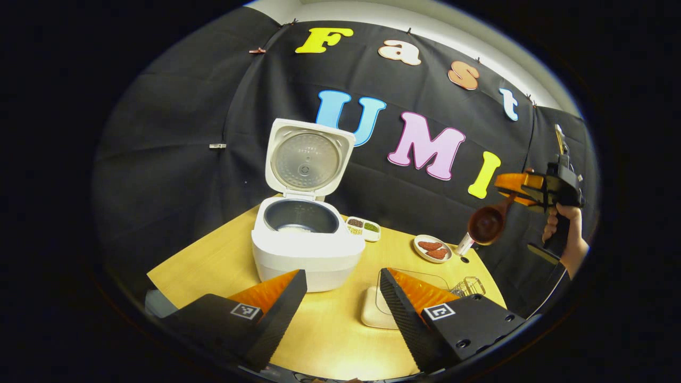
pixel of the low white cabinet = not found
the white rice cooker z distance from camera = 28.1 cm
the spot at pixel <346, 112> vs the inner pot farther = the spot at pixel <346, 112>
the spot at pixel <244, 272> depth (from camera) = 34.9 cm
